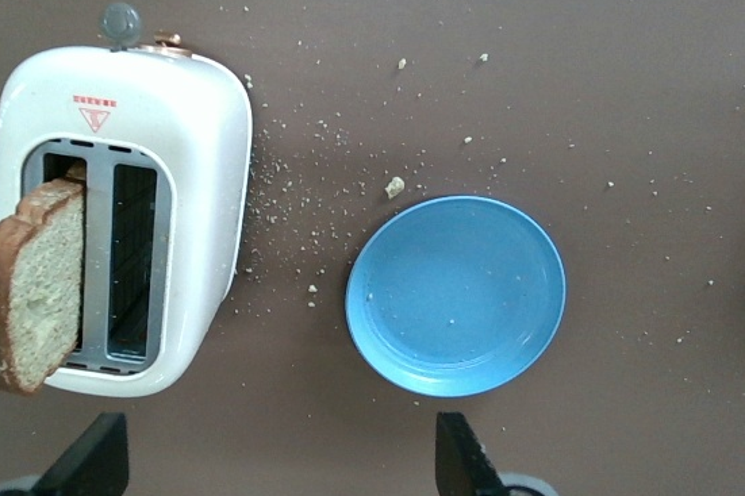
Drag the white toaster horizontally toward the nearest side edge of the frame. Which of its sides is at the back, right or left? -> right
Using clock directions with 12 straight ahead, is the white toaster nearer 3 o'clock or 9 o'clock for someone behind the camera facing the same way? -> 9 o'clock
